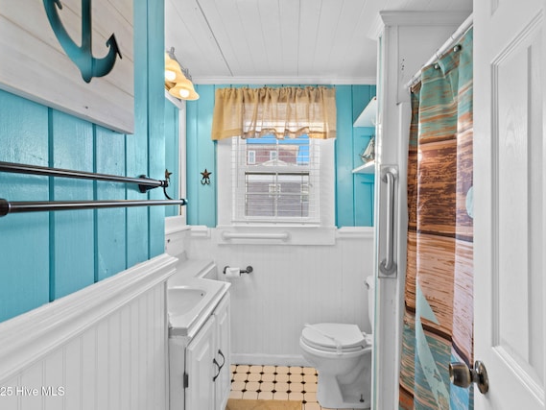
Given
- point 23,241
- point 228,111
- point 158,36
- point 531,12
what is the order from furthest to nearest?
point 228,111 → point 158,36 → point 23,241 → point 531,12

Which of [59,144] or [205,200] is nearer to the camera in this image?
[59,144]

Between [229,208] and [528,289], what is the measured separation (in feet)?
7.31

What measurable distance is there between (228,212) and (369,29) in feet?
5.21

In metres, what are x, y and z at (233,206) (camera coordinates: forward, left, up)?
(2.65, 0.31, -0.02)

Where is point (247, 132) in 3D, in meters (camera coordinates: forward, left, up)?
(2.56, 0.20, 0.56)

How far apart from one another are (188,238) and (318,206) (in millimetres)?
1052

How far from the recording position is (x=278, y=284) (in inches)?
103

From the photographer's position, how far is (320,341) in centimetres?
209

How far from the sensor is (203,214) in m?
2.68

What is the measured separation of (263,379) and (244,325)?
42 cm

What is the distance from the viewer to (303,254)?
2612mm

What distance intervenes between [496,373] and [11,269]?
3.17 ft

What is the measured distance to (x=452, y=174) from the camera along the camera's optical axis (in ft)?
3.83

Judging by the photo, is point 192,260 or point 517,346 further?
point 192,260

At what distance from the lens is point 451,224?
3.83 ft

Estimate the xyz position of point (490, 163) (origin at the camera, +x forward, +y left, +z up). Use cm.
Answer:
(70, -47, 9)

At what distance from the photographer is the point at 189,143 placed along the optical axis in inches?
105

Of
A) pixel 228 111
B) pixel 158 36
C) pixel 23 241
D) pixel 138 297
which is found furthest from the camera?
pixel 228 111

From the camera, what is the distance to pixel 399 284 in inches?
63.4

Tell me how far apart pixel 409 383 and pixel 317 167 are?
1602 millimetres

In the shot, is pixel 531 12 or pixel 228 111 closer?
pixel 531 12

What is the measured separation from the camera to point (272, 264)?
263 centimetres
